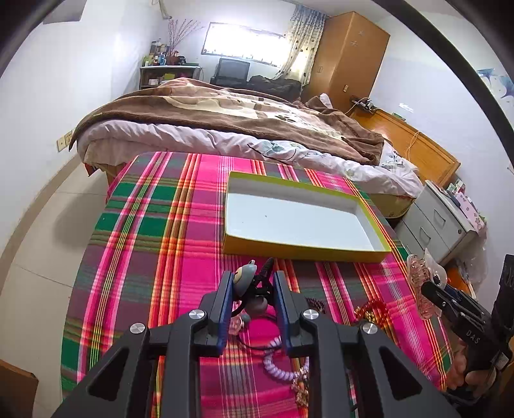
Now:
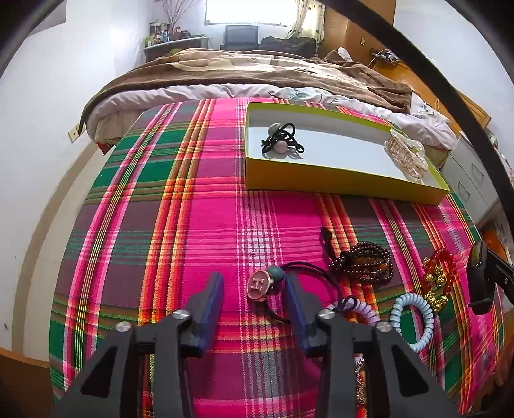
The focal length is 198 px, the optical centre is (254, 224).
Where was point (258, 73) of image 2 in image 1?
[241, 120]
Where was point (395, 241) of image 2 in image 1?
[332, 295]
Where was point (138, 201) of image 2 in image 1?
[140, 251]
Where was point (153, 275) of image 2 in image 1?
[157, 312]
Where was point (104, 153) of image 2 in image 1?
[89, 174]
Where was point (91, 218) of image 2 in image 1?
[99, 259]
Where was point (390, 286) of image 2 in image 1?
hidden
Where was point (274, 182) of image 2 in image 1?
[243, 251]
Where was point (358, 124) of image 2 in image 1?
[318, 193]
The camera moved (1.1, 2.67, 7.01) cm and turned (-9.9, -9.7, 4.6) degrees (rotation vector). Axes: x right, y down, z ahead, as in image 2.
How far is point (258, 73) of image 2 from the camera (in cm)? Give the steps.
Same point in image 1: (241, 120)
Lens distortion: too large to triangulate
Depth by eye ≈ 65.5 cm
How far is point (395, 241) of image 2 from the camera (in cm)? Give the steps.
Same point in image 1: (332, 295)
Lens distortion: too large to triangulate
Depth by eye ≈ 15.6 cm
